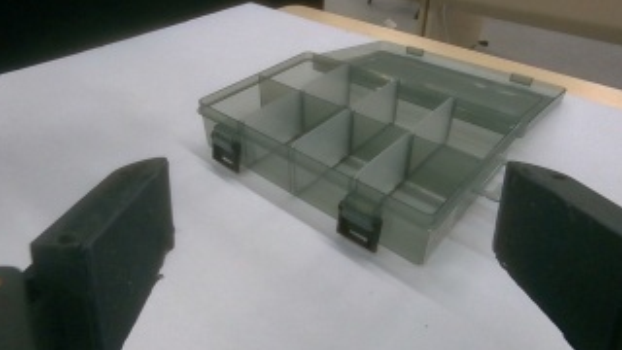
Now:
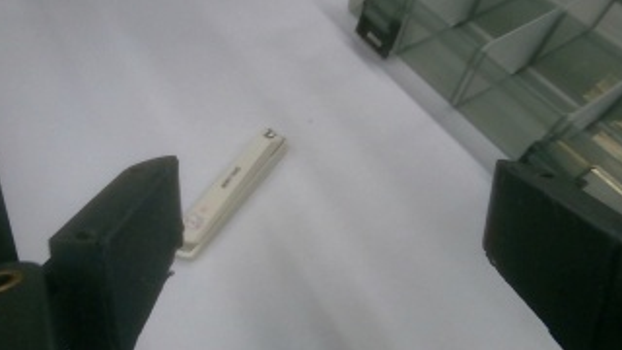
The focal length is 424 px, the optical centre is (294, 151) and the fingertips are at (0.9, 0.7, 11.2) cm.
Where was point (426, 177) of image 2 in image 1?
[277, 251]
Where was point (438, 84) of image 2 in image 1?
[280, 182]
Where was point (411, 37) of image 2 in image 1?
[255, 153]
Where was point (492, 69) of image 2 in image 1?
[306, 160]
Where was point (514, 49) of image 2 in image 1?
[325, 144]
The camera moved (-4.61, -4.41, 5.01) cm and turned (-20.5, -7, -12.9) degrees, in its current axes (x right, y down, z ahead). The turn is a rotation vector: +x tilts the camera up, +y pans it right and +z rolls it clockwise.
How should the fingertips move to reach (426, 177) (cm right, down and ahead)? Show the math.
In image 1: (277, 251)
Lens distortion: small
With the camera's turn undone = (277, 251) rotated by (20.5, 7, 12.9) degrees = (324, 98)
Shift in x = 324 − 426 = -102 px
Pixels from centre = 324 − 294 = 30 px
Depth = (focal length × move right − pixels from centre × move ahead) / shift = (424 × (-4.61) − 30 × 5.01) / (-102) = (-1954.64 − 150.3) / (-102) = -2104.94 / (-102) = 20.6 cm
Right of the camera = (x − centre x) × depth / focal length = (426 − 294) × 20.6 / 424 = 6.4 cm
Down from the camera = (y − centre y) × depth / focal length = (177 − 151) × 20.6 / 424 = 1.3 cm
Offset = (right, down, depth) − fingertips = (6.4, 1.3, 20.6) − (0.9, 0.7, 11.2) = (5.5, 0.6, 9.4) cm
Would closing now pinch that exact spot? no
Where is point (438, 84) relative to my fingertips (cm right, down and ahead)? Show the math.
In image 1: (280, 182)
Lens distortion: small
With the camera's turn undone = (280, 182) rotated by (20.5, 7, 12.9) degrees = (343, 30)
Shift in x = 343 − 438 = -95 px
Pixels from centre = 343 − 294 = 49 px
Depth = (focal length × move right − pixels from centre × move ahead) / shift = (424 × (-4.61) − 49 × 5.01) / (-95) = (-1954.64 − 245.49) / (-95) = -2200.13 / (-95) = 23.2 cm
Right of the camera = (x − centre x) × depth / focal length = (438 − 294) × 23.2 / 424 = 7.9 cm
Down from the camera = (y − centre y) × depth / focal length = (84 − 151) × 23.2 / 424 = -3.7 cm
Offset = (right, down, depth) − fingertips = (7.9, -3.7, 23.2) − (0.9, 0.7, 11.2) = (7.0, -4.4, 12.0) cm
Would closing now pinch that exact spot? no
